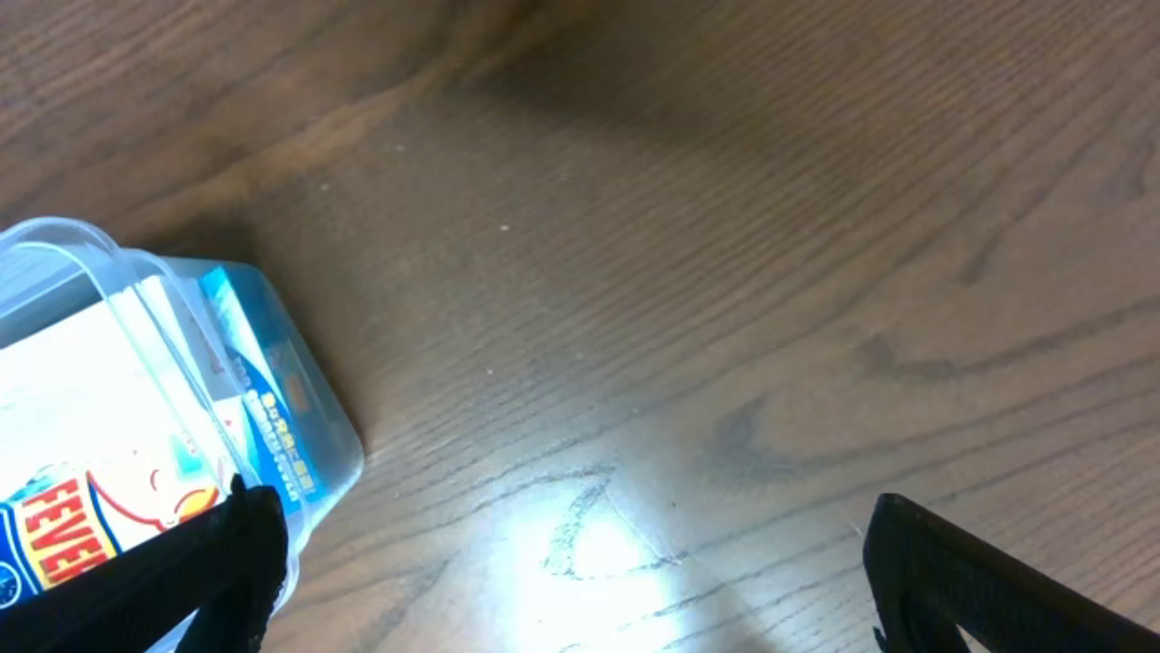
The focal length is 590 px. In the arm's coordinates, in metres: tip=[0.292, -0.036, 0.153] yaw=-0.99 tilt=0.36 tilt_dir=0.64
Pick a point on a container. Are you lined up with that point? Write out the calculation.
Container: pixel (164, 383)
Spot straight below the gripper: (584, 379)
Error right in the image ≈ -0.143 m
Error up in the image ≈ 0.006 m
Image right, in the arm's axes = (cos(yaw), sin(yaw)) = (cos(-0.99), sin(-0.99)) = (0.549, -0.836)
Image up, in the arm's axes = (-sin(yaw), cos(yaw)) = (0.836, 0.549)
Move = error right × image right + error up × image up = -0.143 × (0.549, -0.836) + 0.006 × (0.836, 0.549) = (-0.073, 0.123) m
Target = tip + move = (0.292, -0.036) + (-0.073, 0.123) = (0.219, 0.087) m
Distance to move = √((-0.073)² + 0.123²) = 0.143 m
Lined up (within 0.02 m)? 0.143 ≥ 0.02, so no
